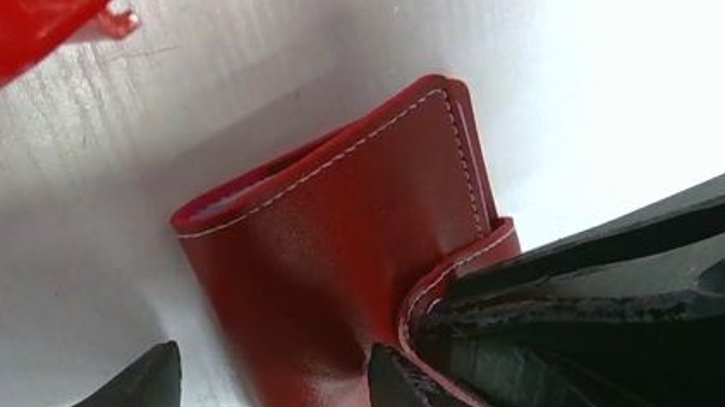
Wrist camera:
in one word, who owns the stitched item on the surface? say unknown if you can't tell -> unknown
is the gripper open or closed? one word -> open
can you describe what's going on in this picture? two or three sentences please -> a dark red leather-look wallet or case with pale stitching sits on a shiny, light grey surface. dark gripper parts come in from the bottom and right edges, overlapping part of it. a glossy bright red object is partly visible in the top left corner.
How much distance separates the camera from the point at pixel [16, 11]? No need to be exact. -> 58 millimeters.
